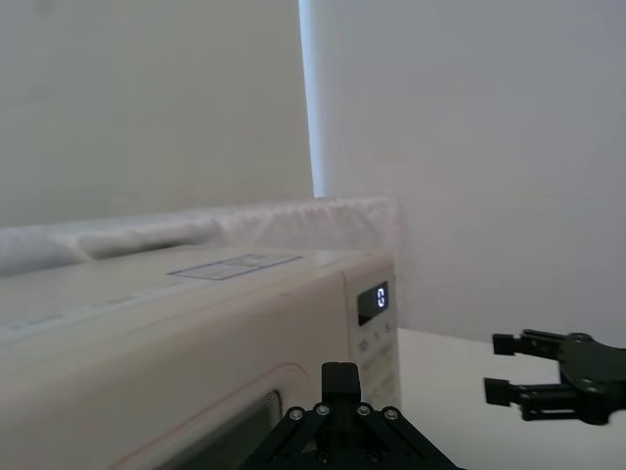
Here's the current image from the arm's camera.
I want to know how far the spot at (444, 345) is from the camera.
Roughly 76.5 cm.
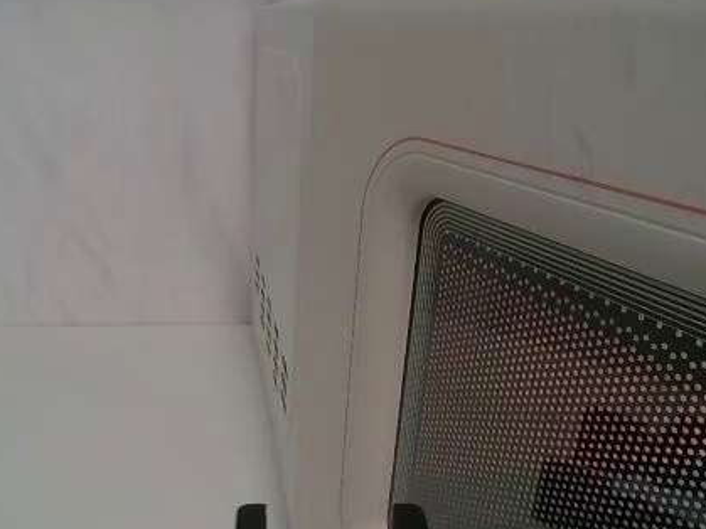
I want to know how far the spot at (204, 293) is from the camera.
Roughly 54.9 cm.
